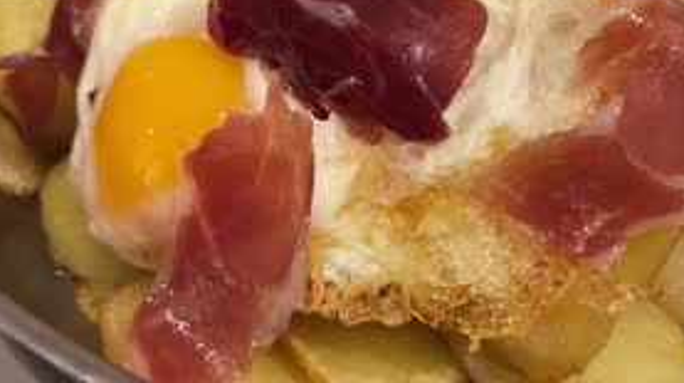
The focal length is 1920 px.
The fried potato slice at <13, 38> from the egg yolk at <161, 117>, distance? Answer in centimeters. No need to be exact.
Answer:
9 cm
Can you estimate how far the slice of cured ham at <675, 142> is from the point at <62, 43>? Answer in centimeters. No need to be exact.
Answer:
15 cm
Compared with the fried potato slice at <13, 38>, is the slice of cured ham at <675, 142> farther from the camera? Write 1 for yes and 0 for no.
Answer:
0
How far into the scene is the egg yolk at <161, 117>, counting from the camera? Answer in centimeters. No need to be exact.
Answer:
41 cm
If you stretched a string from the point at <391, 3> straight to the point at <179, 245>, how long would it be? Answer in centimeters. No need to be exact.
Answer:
7 cm
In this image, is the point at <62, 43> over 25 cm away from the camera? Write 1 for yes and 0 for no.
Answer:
1
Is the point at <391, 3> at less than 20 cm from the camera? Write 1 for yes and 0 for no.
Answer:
0
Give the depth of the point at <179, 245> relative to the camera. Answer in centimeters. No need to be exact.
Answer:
41 cm
